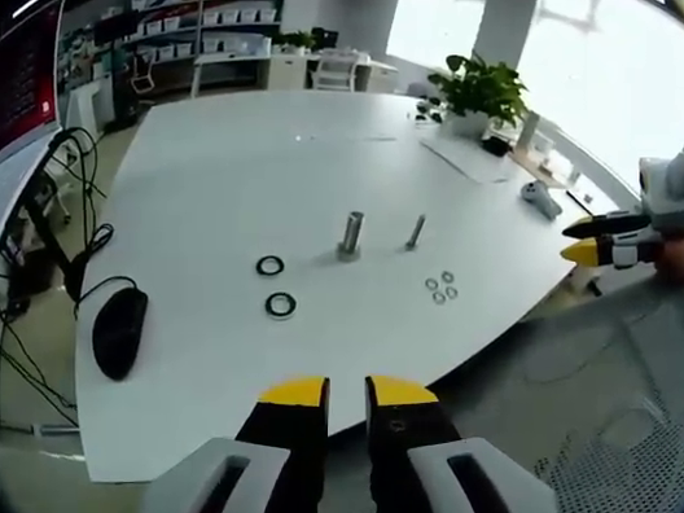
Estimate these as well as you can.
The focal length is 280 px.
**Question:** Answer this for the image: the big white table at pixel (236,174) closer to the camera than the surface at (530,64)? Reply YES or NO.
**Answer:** YES

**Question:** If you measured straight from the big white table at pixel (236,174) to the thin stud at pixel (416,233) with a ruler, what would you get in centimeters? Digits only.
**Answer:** 35.2

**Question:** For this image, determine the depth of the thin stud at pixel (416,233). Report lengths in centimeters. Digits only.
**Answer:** 39.2

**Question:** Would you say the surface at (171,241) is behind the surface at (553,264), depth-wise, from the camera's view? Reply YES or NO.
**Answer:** NO

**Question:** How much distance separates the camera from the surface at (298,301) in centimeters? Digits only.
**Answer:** 31.7

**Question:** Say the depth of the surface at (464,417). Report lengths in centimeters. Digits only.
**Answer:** 23.9

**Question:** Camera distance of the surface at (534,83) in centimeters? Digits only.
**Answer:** 174.3

